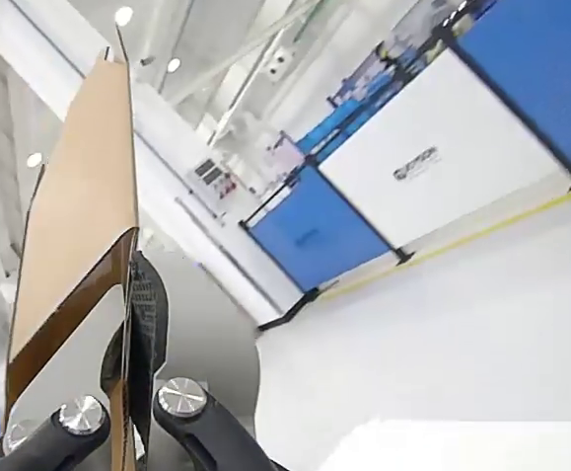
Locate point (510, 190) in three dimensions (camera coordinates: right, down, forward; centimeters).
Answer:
(143.4, -29.4, 355.0)

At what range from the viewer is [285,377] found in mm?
3819

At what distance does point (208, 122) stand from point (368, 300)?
12.407ft

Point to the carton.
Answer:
(71, 234)

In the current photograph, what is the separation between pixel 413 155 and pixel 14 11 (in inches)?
113.01

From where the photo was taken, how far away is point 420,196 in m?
3.908

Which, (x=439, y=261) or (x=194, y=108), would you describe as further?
(x=194, y=108)

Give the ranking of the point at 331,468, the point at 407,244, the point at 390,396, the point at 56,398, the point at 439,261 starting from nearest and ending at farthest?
1. the point at 56,398
2. the point at 331,468
3. the point at 390,396
4. the point at 439,261
5. the point at 407,244

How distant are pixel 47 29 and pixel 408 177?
8.952ft

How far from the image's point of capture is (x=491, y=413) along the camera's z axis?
194.5cm

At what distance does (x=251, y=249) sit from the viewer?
4688 millimetres

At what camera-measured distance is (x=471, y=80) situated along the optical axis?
3.251 meters

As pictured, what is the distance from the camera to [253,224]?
4.745m

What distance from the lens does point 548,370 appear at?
76.37 inches

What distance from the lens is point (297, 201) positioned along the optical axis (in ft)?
14.748

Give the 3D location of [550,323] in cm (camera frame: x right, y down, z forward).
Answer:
(106.3, 36.2, 219.6)

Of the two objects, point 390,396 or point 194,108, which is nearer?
point 390,396

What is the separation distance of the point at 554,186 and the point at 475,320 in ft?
4.112
